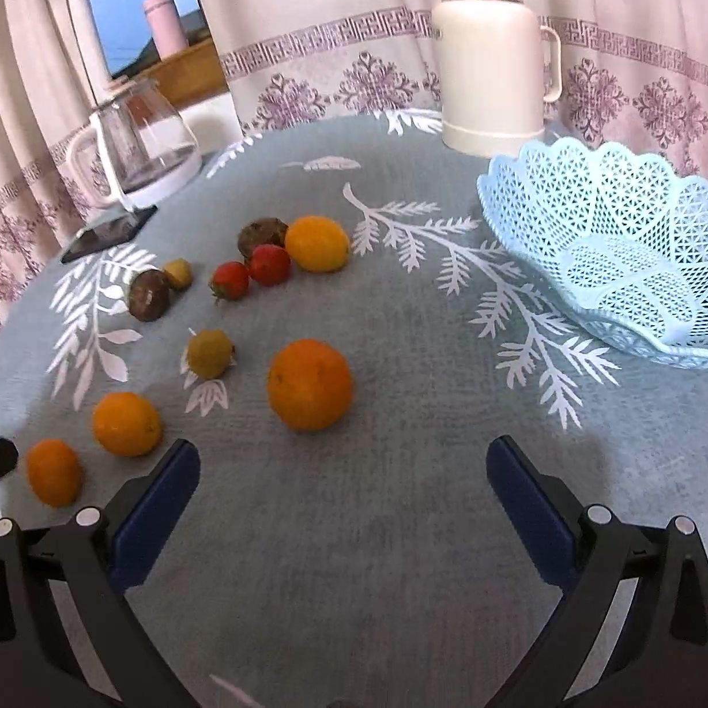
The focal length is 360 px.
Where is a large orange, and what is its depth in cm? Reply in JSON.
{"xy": [308, 386], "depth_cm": 14.3}
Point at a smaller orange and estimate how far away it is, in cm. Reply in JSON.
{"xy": [52, 464], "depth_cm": 13.9}
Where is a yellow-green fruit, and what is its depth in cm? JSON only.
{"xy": [208, 352], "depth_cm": 18.3}
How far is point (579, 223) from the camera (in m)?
0.209
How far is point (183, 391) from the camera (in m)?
0.193
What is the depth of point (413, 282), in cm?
21.1
